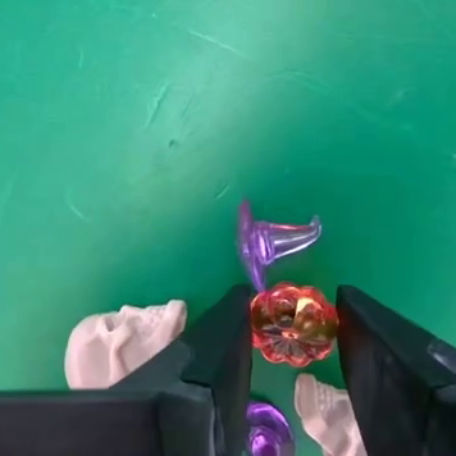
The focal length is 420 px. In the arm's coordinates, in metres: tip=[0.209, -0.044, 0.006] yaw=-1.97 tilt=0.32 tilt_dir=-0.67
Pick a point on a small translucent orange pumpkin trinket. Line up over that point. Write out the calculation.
Small translucent orange pumpkin trinket: at (292, 324)
Spot straight below the gripper: (294, 306)
Offset right in the image ≈ -0.002 m
Offset up in the image ≈ -0.002 m
Image right, in the arm's axes = (cos(yaw), sin(yaw)) = (cos(-1.97), sin(-1.97)) = (-0.389, -0.921)
Image up, in the arm's axes = (-sin(yaw), cos(yaw)) = (0.921, -0.389)
Move = offset right × image right + offset up × image up = -0.002 × (-0.389, -0.921) + (-0.002) × (0.921, -0.389) = (-0.001, 0.003) m
Target = tip + move = (0.209, -0.044) + (-0.001, 0.003) = (0.208, -0.041) m
Length of the move = √((-0.001)² + 0.003²) = 0.003 m
Lined up to begin with (within 0.02 m)? 0.003 < 0.02, so yes
